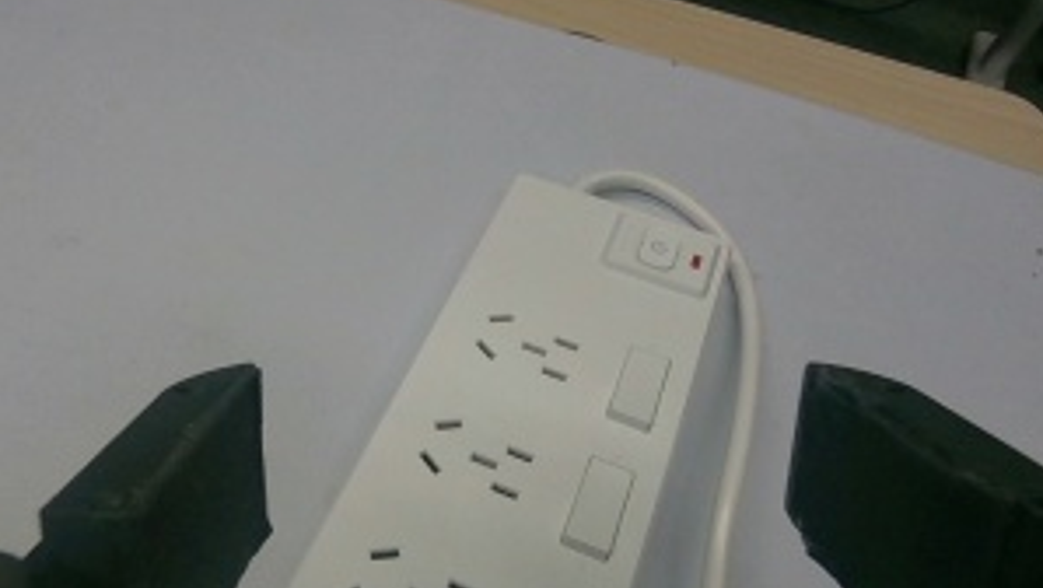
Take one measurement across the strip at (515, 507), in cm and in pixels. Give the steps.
Actual size ≈ 8.4 cm
Endpoints: (365, 454), (642, 552)
Apparent size = sqrt((642 - 365)^2 + (552 - 454)^2) = 294 px
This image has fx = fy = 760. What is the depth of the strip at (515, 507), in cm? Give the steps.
Distance from the camera = focal length * actual size / apparent size = 760 * 8.4 / 294 = 21.7 cm
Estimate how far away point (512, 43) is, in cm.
38.0
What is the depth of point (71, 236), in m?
0.297
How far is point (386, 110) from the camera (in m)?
0.347
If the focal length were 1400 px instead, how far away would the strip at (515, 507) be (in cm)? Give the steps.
Distance from the camera = focal length * actual size / apparent size = 1400 * 8.4 / 294 = 40.0 cm
